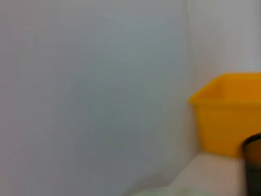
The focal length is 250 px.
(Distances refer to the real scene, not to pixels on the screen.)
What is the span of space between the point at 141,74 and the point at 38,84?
17.1 cm

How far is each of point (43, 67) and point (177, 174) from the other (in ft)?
1.09

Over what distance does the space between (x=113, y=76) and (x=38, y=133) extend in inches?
5.14

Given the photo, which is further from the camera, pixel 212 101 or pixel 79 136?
pixel 212 101

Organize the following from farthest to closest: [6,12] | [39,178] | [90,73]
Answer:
[90,73] → [39,178] → [6,12]

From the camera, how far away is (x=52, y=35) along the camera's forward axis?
0.29 meters

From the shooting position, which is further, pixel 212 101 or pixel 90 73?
pixel 212 101

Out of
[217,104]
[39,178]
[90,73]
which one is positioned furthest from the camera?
[217,104]

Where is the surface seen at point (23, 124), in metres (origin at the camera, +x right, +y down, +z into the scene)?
(-0.113, 0.028, 0.272)

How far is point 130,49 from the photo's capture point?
0.38 metres

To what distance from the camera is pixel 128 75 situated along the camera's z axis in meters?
0.38

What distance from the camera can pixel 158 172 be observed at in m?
0.45

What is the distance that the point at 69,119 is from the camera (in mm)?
311

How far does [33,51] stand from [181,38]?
292 millimetres

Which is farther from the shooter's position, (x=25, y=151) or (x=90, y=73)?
(x=90, y=73)

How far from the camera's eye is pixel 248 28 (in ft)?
2.25

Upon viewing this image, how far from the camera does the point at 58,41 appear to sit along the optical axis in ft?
0.96

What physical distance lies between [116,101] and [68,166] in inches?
4.38

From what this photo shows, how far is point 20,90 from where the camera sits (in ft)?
0.88

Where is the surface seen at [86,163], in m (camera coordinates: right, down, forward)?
(-0.055, 0.087, 0.335)

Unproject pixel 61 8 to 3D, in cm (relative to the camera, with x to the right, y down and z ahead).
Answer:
(-7.8, -10.6, 29.5)

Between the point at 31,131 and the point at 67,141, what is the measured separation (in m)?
0.05

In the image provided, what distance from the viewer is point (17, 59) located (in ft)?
0.86
